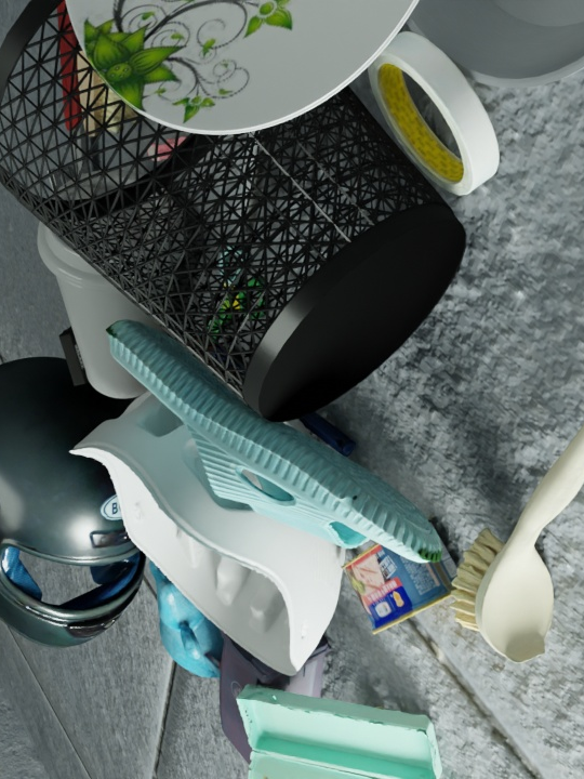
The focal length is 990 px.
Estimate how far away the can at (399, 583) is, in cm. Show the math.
Edges: (358, 597), (449, 554)
Physical size across the line of sight ≈ 7.6 cm
Apparent size = √((449 − 358)² + (597 − 554)²) = 101 px
Distance from the camera = focal length × physical size ÷ apparent size = 990 × 7.6 ÷ 101 = 74.5 cm
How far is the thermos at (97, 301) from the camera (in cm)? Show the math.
Edges: (42, 222), (109, 397)
Physical size across the line of sight ≈ 17.9 cm
Apparent size = √((109 − 42)² + (397 − 222)²) = 187 px
Distance from the camera = focal length × physical size ÷ apparent size = 990 × 17.9 ÷ 187 = 94.8 cm
